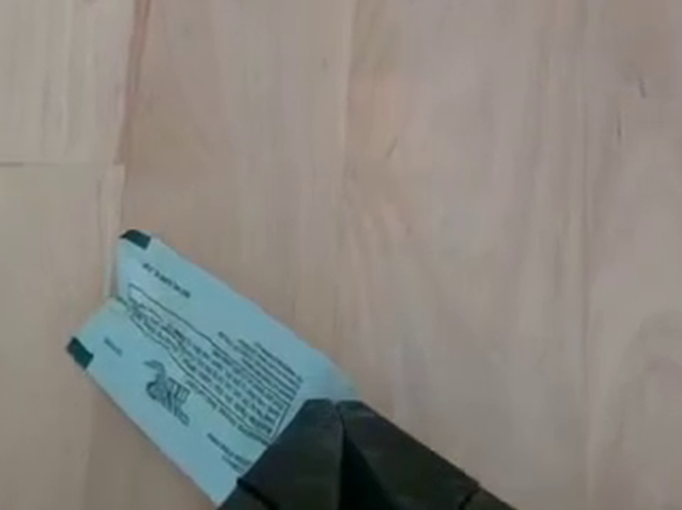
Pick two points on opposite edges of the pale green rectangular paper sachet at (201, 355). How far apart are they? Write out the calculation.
True span ≈ 3.3 cm
Edges: (136, 424), (252, 302)
Apparent span = √((252 - 136)² + (424 - 302)²) = 168 px
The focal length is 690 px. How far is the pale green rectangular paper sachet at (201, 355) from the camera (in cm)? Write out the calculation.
Depth = focal length × true span / apparent span = 690 × 3.3 / 168 = 13.6 cm
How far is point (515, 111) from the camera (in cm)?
14.1
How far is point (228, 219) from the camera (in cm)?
14.6
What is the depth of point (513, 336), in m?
0.131
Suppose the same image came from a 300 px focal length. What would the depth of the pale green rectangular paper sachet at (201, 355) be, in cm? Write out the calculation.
Depth = focal length × true span / apparent span = 300 × 3.3 / 168 = 5.9 cm
